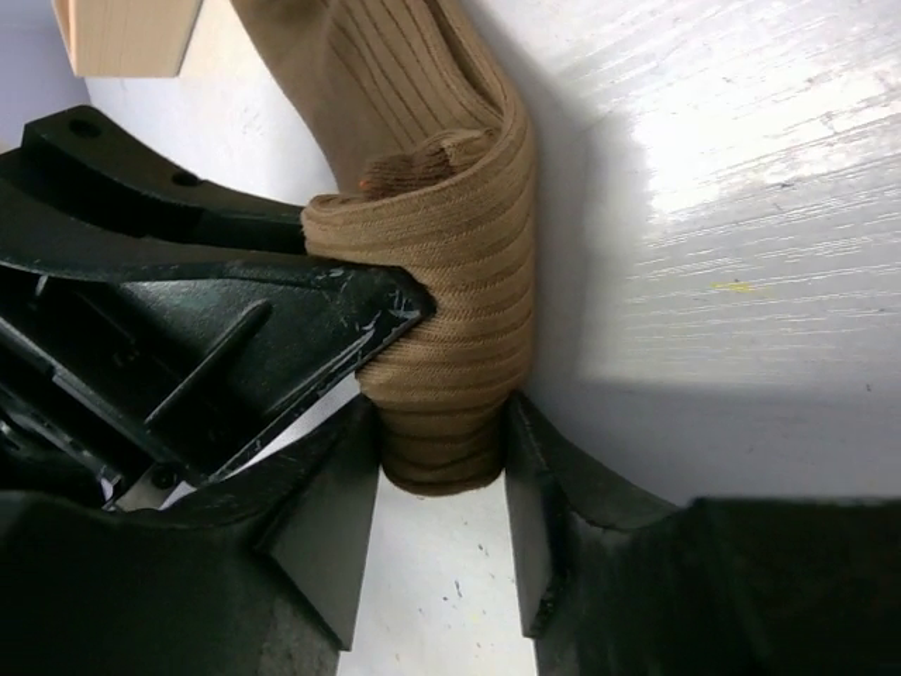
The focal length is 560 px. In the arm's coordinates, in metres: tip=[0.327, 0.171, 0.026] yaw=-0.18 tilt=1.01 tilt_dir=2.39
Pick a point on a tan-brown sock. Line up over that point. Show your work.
Tan-brown sock: at (417, 120)
Spot straight below the gripper: (492, 386)
Gap right in the picture ≈ -0.019 m
Gap up in the picture ≈ 0.071 m
Picture right, in the arm's axes = (cos(yaw), sin(yaw)) = (cos(-0.18), sin(-0.18)) = (0.984, -0.179)
Picture up, in the arm's axes = (-sin(yaw), cos(yaw)) = (0.179, 0.984)
Move = gap right * picture right + gap up * picture up = -0.019 * (0.984, -0.179) + 0.071 * (0.179, 0.984) = (-0.006, 0.073) m
Target = tip + move = (0.327, 0.171) + (-0.006, 0.073) = (0.321, 0.244) m
Distance to move = sqrt((-0.006)^2 + 0.073^2) = 0.073 m
Lined up to begin with (within 0.02 m)? 0.073 >= 0.02, so no
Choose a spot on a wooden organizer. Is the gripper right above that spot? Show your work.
Wooden organizer: at (117, 38)
Spot straight below the gripper: (492, 386)
Gap right in the picture ≈ -0.259 m
Gap up in the picture ≈ 0.108 m
Picture right, in the arm's axes = (cos(yaw), sin(yaw)) = (cos(-0.18), sin(-0.18)) = (0.984, -0.179)
Picture up, in the arm's axes = (-sin(yaw), cos(yaw)) = (0.179, 0.984)
Move = gap right * picture right + gap up * picture up = -0.259 * (0.984, -0.179) + 0.108 * (0.179, 0.984) = (-0.236, 0.153) m
Target = tip + move = (0.327, 0.171) + (-0.236, 0.153) = (0.091, 0.324) m
Distance to move = sqrt((-0.236)^2 + 0.153^2) = 0.281 m
Lined up (within 0.02 m)? 0.281 >= 0.02, so no
